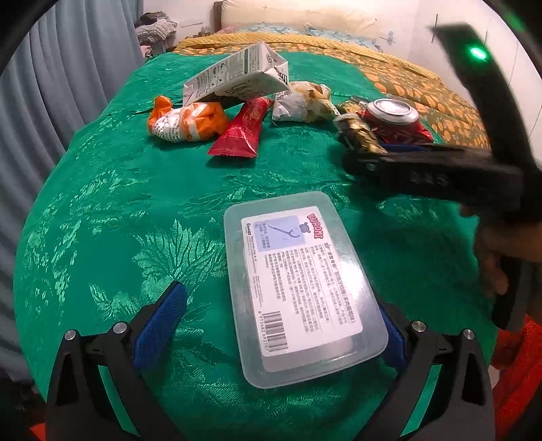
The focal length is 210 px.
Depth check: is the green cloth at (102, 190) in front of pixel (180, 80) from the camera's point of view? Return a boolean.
true
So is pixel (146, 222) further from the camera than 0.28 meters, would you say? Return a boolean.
false
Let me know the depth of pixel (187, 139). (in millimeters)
About 192 millimeters from the camera.
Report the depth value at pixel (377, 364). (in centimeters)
About 9 centimeters from the camera.
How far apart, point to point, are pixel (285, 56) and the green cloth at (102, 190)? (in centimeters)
Around 63 centimeters, point to point.
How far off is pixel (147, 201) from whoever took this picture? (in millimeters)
It's 150 millimeters away.
